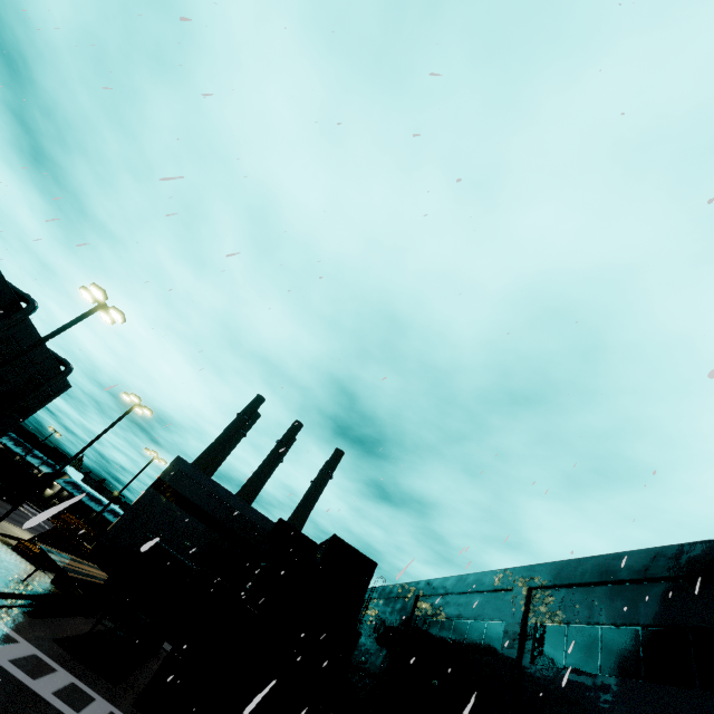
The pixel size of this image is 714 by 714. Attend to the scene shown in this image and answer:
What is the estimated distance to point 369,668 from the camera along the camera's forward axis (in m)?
24.6

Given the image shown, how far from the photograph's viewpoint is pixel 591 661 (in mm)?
11906

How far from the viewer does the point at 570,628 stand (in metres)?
13.3

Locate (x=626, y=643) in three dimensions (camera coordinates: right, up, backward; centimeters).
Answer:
(852, -905, -1129)

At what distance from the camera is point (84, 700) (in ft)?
32.4

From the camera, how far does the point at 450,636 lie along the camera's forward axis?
19.2 m

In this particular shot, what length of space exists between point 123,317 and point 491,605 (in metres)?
22.7

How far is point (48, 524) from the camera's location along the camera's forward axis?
57.5 metres

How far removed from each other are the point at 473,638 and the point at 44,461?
9290 centimetres

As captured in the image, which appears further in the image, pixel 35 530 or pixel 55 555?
pixel 35 530

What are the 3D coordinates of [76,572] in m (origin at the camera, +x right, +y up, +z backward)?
(-12.11, -9.32, -15.41)

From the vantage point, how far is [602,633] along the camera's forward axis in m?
12.1

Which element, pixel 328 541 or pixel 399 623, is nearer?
pixel 328 541

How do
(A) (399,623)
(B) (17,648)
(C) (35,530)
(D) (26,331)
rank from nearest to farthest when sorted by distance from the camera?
(B) (17,648) < (A) (399,623) < (C) (35,530) < (D) (26,331)

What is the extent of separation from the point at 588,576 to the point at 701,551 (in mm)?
4087

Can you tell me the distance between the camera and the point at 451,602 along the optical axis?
814 inches

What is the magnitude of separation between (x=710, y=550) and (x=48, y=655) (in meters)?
20.2

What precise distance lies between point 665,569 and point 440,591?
14106 millimetres

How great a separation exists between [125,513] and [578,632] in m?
33.3

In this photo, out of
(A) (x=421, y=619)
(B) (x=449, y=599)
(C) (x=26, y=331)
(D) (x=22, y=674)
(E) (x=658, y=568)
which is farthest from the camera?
(C) (x=26, y=331)

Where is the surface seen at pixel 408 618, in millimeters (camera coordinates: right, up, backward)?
(3413, -17210, -23484)

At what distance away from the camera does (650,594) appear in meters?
11.4
